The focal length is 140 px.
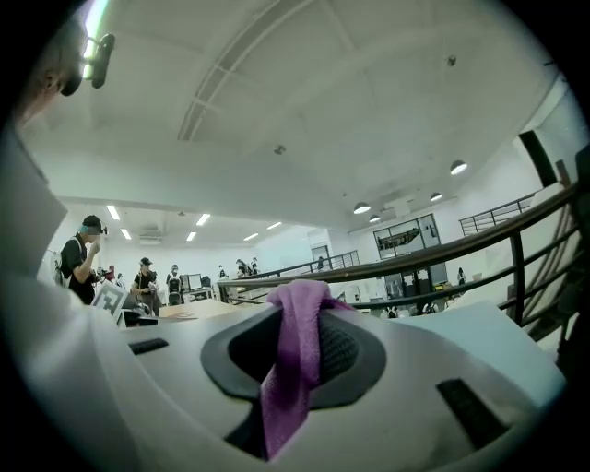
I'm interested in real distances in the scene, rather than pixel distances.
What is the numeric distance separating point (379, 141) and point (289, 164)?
2171 millimetres

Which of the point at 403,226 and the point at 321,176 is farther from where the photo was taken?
the point at 403,226

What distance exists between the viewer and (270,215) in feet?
9.667

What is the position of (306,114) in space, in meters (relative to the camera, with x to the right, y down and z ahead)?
(0.183, -2.119, 2.045)

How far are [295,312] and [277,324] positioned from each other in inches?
0.60

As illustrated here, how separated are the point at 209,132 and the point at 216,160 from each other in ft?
1.749

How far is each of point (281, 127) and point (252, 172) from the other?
1068 millimetres

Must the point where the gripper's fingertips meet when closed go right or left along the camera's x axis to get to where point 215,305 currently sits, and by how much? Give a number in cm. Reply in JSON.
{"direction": "left", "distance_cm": 96.3}

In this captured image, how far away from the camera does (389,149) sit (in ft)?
8.875

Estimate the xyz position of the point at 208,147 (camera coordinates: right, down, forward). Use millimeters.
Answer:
(-1588, -1570, 2050)

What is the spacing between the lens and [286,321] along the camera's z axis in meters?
0.085

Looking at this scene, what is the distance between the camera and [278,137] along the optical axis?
2449 mm

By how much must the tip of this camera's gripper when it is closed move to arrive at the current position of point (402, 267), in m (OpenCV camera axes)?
(0.515, 0.112, 0.457)

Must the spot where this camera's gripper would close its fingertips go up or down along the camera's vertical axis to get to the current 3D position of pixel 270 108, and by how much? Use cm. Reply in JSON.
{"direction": "up", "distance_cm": 210.7}

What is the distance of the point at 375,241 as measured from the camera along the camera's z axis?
239.16 inches

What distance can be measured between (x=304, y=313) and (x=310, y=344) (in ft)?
0.073

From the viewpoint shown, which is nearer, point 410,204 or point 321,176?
point 321,176

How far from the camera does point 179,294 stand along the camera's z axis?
3061 millimetres

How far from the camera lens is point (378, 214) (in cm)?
547.9

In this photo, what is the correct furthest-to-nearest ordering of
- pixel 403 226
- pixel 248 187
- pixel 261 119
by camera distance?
pixel 403 226
pixel 248 187
pixel 261 119

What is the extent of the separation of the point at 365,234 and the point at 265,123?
20.058ft

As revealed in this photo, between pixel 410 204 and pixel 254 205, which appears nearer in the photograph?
pixel 254 205

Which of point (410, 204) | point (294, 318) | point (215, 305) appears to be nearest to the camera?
point (294, 318)

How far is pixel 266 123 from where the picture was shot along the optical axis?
6.838ft

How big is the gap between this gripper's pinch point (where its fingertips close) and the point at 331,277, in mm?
754

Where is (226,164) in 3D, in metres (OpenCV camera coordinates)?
(-1.308, -1.288, 2.296)

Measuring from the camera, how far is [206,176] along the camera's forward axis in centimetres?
202.9
